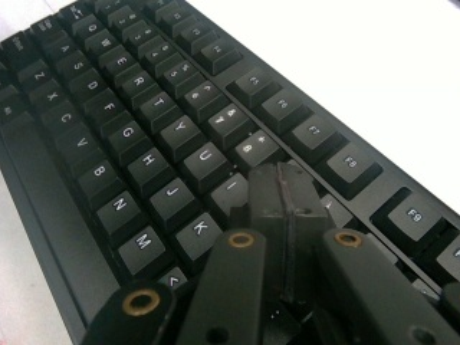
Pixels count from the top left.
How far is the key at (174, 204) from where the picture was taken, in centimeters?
11.6 centimeters

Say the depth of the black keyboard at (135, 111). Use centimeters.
14.4 centimeters

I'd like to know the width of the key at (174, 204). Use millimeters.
16 millimeters

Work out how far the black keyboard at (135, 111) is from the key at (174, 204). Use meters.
0.054 meters

